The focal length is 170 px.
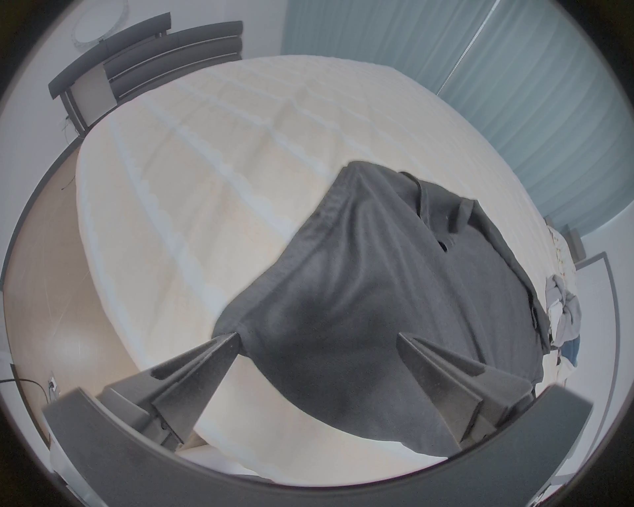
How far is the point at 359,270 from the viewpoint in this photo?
4.95 inches

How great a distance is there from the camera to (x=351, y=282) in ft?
0.387

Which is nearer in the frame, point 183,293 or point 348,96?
point 183,293

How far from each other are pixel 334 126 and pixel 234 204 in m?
0.176

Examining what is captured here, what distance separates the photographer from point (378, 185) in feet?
0.512

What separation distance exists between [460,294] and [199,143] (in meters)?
0.319

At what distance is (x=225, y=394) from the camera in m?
0.083

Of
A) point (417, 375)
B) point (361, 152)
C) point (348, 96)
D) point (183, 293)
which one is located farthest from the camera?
point (348, 96)

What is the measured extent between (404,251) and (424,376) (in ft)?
0.342

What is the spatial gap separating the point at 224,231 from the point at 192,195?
0.160 feet

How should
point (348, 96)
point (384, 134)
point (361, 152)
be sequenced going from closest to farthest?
point (361, 152) < point (384, 134) < point (348, 96)

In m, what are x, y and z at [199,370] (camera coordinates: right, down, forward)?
(-0.048, 0.049, 0.054)

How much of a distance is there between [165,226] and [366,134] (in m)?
0.262

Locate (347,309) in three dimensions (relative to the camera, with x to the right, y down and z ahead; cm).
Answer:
(2.1, 3.8, 11.1)

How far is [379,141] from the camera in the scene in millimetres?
211

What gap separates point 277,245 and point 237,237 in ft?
0.100

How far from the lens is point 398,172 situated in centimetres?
17.0

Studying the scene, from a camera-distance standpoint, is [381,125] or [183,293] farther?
[381,125]

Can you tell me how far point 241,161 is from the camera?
14.7cm

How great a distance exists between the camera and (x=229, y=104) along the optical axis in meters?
0.179

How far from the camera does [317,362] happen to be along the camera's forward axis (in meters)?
0.100

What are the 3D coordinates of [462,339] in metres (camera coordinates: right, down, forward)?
(0.144, 0.085, 0.124)

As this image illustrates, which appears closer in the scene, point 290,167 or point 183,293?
point 183,293
